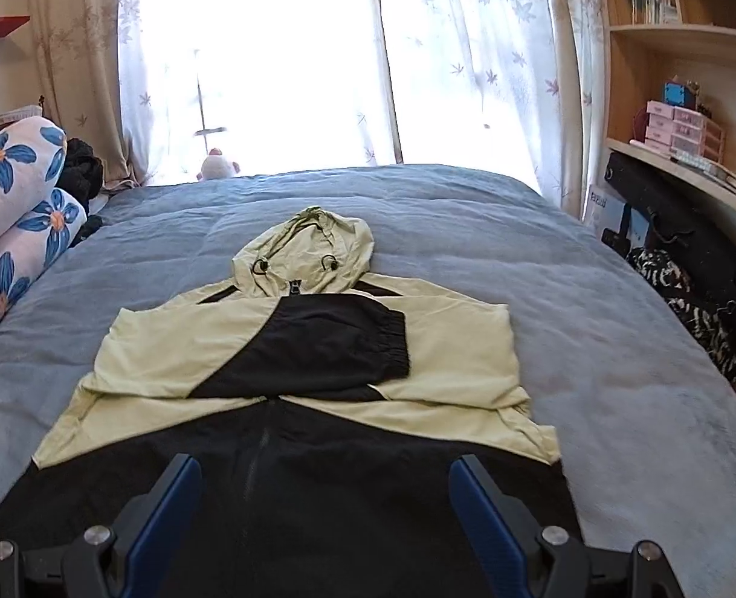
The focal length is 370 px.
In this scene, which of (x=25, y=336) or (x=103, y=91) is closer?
(x=25, y=336)

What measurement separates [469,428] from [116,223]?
117.9cm

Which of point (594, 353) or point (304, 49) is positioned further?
point (304, 49)

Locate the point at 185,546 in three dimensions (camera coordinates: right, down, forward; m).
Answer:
(-0.139, 0.189, 0.213)

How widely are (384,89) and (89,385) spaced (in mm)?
1286

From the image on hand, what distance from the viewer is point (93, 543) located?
50 mm

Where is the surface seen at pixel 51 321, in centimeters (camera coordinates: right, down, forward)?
(-62.8, 1.5, 53.9)

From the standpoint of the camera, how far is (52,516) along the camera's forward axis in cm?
20.8

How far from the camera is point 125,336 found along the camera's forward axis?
483mm

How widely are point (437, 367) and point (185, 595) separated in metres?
0.35

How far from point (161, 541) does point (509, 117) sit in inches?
61.03

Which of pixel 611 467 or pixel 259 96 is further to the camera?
pixel 259 96

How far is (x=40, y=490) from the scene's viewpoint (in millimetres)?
230

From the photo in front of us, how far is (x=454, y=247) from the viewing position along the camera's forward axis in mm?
736

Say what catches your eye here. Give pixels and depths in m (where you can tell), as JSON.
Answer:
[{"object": "small plush toy", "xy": [219, 167], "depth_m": 1.379}, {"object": "black bag", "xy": [699, 281]}, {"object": "blue-grey bed", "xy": [626, 330], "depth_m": 0.507}, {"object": "black cuffed sleeve", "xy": [324, 348], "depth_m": 0.449}]

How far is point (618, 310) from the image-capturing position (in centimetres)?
55.9

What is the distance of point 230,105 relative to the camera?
131.1 centimetres

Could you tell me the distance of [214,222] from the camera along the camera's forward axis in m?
0.89
